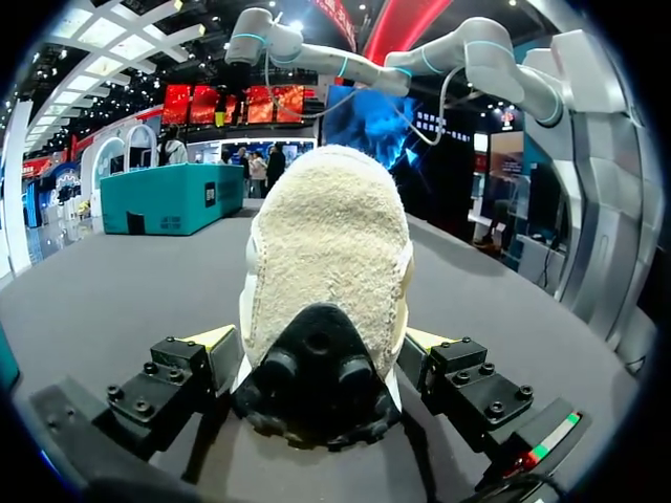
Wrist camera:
1. How much is the distance from the spot at (282, 118) to the spot at (473, 307) in mm? Leave out the unit.
5473
2. What's the z-distance of the spot at (193, 190) from the camera in mm? Leave out the unit.
365
3. Find the depth of the spot at (473, 307). Use mm. Leave out the unit.
199
4. Work out whether the spot at (179, 214) or the spot at (356, 275) is the more distant one.
spot at (179, 214)
5. From this vantage point, how far off is the spot at (239, 252) in mm? Leave out the unit.
316
6. Any idea how far the spot at (193, 190) is from the spot at (356, 275) in mm? Leave out the unit.
428
